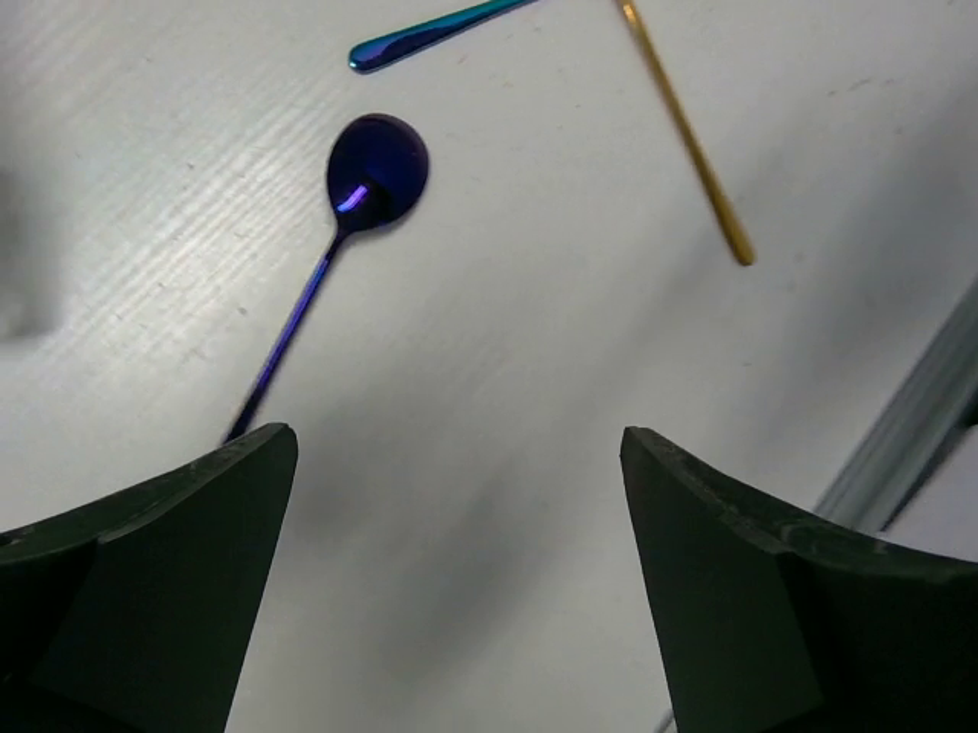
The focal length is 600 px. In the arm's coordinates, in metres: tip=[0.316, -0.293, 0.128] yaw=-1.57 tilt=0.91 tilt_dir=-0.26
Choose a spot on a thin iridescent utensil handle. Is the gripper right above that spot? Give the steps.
Thin iridescent utensil handle: pixel (382, 52)
Going straight down, the gripper lands at: (386, 406)
Gap right in the picture ≈ -0.002 m
Gap up in the picture ≈ 0.148 m
Picture right, in the arm's axes = (cos(yaw), sin(yaw)) = (cos(-1.57), sin(-1.57)) = (0.001, -1.000)
Picture up, in the arm's axes = (-sin(yaw), cos(yaw)) = (1.000, 0.001)
Move = gap right * picture right + gap up * picture up = -0.002 * (0.001, -1.000) + 0.148 * (1.000, 0.001) = (0.148, 0.002) m
New position = tip + move = (0.316, -0.293) + (0.148, 0.002) = (0.464, -0.291) m
Length of the move = sqrt(0.148^2 + 0.002^2) = 0.148 m
Lined up (within 0.02 m)? 0.148 >= 0.02, so no
